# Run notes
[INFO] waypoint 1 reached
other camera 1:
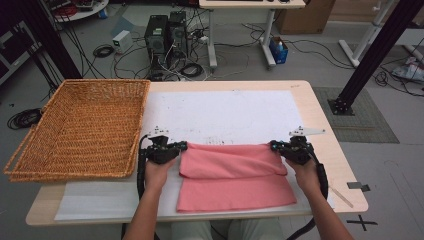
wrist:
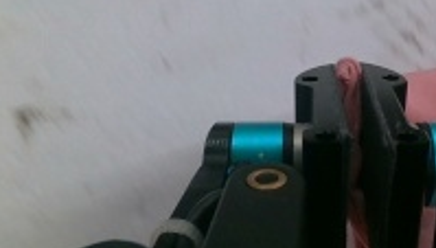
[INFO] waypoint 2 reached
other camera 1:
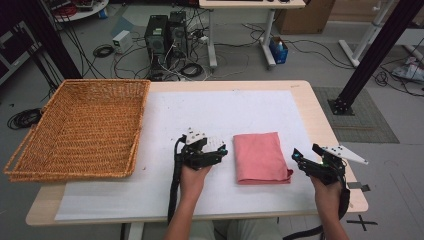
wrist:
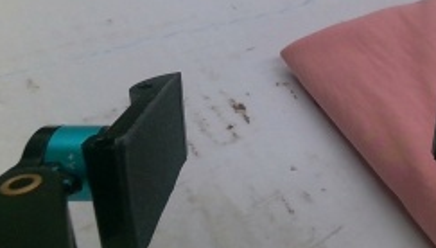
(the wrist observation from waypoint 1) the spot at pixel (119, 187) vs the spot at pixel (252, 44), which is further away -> The spot at pixel (252, 44) is further.
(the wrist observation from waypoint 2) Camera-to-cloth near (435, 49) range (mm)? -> Close to 212 mm.
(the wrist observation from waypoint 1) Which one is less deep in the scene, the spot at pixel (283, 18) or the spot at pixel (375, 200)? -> I'd say the spot at pixel (375, 200).
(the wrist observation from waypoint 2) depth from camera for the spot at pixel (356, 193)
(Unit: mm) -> 180 mm or so.
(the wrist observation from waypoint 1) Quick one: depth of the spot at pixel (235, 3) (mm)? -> About 172 mm.
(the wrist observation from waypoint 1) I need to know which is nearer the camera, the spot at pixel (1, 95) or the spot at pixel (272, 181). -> The spot at pixel (272, 181) is in front.
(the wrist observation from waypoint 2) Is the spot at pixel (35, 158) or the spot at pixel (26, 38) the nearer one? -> The spot at pixel (35, 158) is in front.
